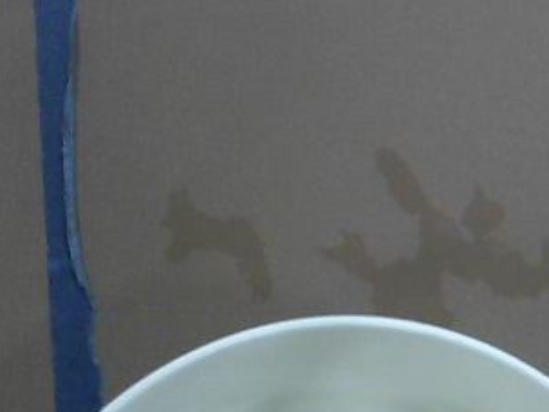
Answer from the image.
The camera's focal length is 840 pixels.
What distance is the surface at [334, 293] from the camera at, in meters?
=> 0.187 m from the camera.
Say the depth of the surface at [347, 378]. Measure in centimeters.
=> It's about 16.4 cm away.
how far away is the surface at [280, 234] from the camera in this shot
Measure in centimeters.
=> Approximately 19.2 cm.
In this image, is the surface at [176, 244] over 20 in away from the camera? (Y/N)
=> N
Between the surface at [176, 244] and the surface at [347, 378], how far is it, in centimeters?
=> Looks like 5.2 cm.
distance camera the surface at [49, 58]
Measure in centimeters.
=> 20.5 cm from the camera.
